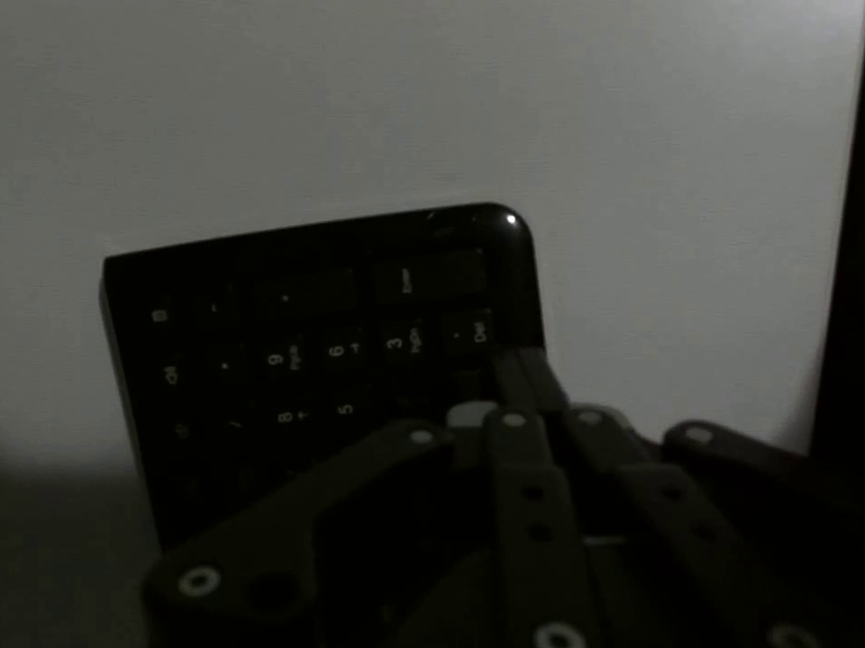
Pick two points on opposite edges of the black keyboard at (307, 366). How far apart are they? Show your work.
Physical size ~ 13.9 cm
Edge pixels: (125, 405), (540, 317)
Size in the image = sqrt((540 - 125)**2 + (405 - 317)**2) = 424 px
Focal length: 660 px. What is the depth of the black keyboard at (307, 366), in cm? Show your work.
Distance = focal length * physical size / size in the image = 660 * 13.9 / 424 = 21.6 cm
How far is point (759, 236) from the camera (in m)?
0.208
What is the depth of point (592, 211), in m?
0.213
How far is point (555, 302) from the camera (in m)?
0.220
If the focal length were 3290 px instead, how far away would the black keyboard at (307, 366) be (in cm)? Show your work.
Distance = focal length * physical size / size in the image = 3290 * 13.9 / 424 = 107.9 cm
